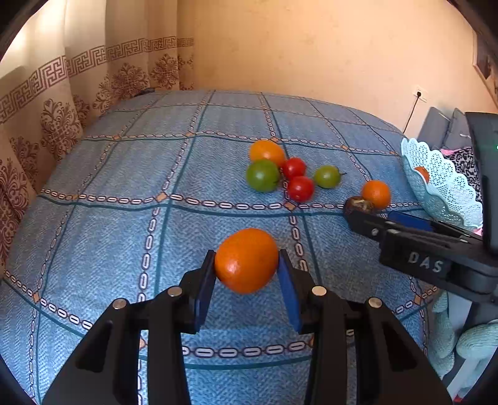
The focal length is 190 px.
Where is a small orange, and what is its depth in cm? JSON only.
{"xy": [246, 259], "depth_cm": 9.8}
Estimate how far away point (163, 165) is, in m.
0.208
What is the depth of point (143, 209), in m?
0.164
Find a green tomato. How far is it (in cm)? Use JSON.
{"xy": [261, 174], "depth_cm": 18.3}
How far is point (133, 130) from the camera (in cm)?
26.1
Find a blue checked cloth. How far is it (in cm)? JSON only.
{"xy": [152, 189], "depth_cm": 18.2}
